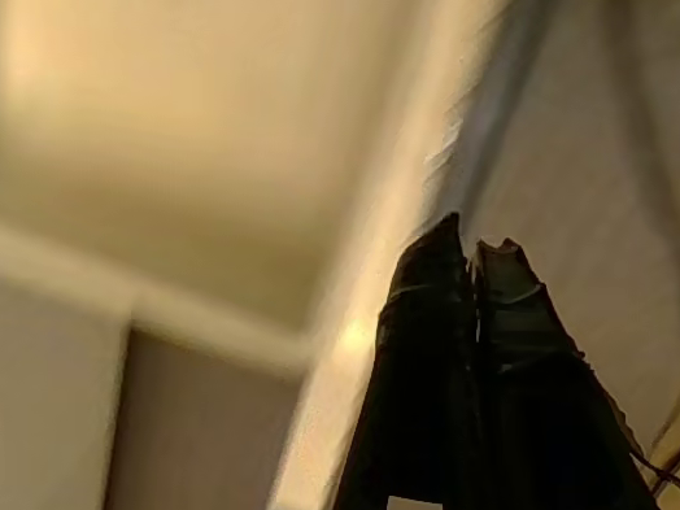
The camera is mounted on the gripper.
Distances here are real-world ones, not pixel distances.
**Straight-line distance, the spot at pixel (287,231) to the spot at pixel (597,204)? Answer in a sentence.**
The real-world distance between the spot at pixel (287,231) and the spot at pixel (597,204) is approximately 15 inches.

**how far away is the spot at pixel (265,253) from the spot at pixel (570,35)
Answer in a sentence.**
The direct distance between the spot at pixel (570,35) and the spot at pixel (265,253) works out to 14 inches.

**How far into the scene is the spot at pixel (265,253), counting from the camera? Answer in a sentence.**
The spot at pixel (265,253) appears at a camera distance of 15 inches.

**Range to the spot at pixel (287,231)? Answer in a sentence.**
The distance from the camera to the spot at pixel (287,231) is 15 inches.

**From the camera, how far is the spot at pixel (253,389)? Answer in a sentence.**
The spot at pixel (253,389) lies at roughly 34 inches from the camera.

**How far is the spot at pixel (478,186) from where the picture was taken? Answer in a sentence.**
Measured from the camera, the spot at pixel (478,186) is 27 inches away.

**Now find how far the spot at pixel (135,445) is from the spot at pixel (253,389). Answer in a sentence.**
Taking depth into account, the spot at pixel (253,389) and the spot at pixel (135,445) are 7 inches apart.

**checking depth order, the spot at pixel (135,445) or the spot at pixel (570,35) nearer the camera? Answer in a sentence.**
In the depth comparison of the spot at pixel (135,445) and the spot at pixel (570,35), the closer one is the spot at pixel (570,35).

